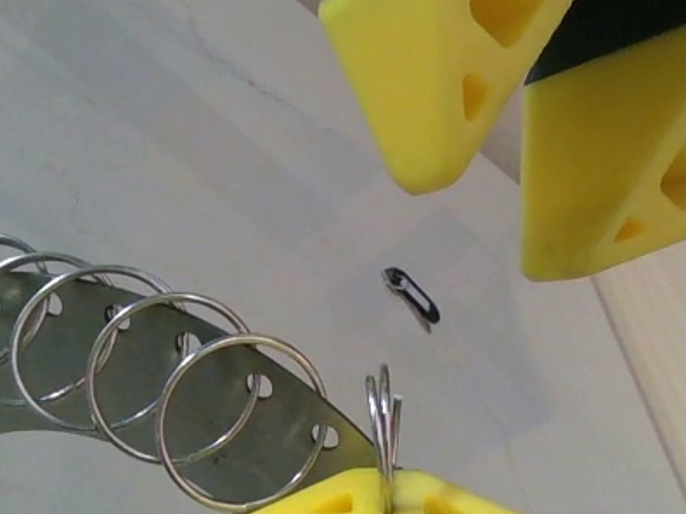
<question>Has point (113, 198) got more than 14cm of space between it and the camera?</question>
<answer>yes</answer>
<question>Could you estimate how far point (664, 201) is from the camera (cm)?</question>
<answer>12.1cm</answer>
<question>How far is point (210, 225) located from point (113, 198) (cm)?</question>
<answer>5.5cm</answer>
<question>Next: depth of point (660, 471) minus depth of point (210, 225). (Unit: cm)</question>
<answer>25.1cm</answer>
<question>how far is point (316, 321) from point (660, 471) in real life
(Unit: cm)</question>
<answer>42.4cm</answer>
